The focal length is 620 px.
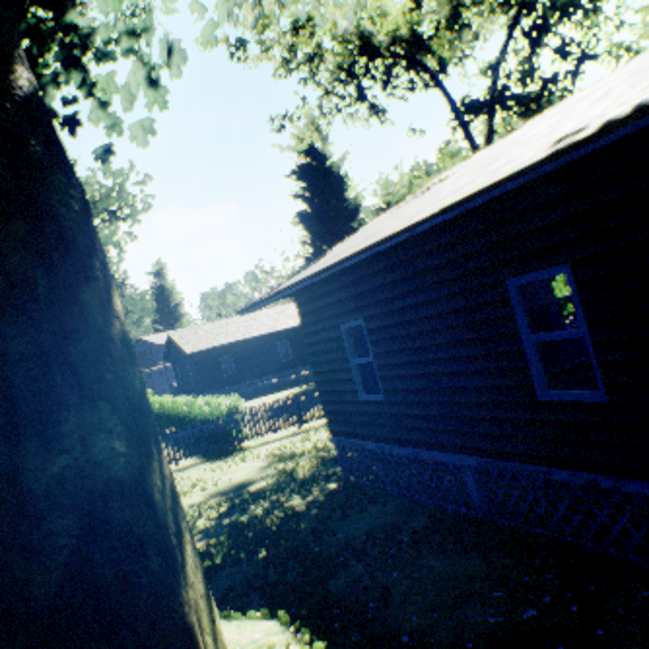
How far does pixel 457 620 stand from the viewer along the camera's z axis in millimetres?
7229

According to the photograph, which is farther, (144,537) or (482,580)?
(482,580)

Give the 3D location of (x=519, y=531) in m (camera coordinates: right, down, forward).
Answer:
(2.70, 2.97, 9.40)

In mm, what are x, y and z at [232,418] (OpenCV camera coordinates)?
(-3600, 3628, 23349)

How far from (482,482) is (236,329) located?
42.4 meters

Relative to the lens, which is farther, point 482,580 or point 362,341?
point 362,341

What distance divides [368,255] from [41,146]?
5838 mm

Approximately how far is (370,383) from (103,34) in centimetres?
943

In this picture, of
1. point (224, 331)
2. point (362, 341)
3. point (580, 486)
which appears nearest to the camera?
point (580, 486)

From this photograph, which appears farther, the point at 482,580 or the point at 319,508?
the point at 319,508

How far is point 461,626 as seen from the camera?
7.09m

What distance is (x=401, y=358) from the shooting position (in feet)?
36.7

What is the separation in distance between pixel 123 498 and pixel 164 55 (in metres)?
10.8

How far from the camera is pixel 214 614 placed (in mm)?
4069

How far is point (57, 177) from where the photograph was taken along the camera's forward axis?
11.5ft

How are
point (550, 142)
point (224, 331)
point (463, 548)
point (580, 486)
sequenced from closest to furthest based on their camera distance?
point (550, 142), point (580, 486), point (463, 548), point (224, 331)

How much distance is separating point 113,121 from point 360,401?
7.35 m

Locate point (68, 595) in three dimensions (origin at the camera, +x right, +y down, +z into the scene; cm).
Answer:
(-125, 133, 287)

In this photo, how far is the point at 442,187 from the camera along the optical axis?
36.2 ft

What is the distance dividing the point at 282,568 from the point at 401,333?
4345 mm

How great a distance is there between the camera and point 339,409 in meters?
14.0

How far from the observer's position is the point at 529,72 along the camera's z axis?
76.2ft

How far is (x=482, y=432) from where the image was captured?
379 inches
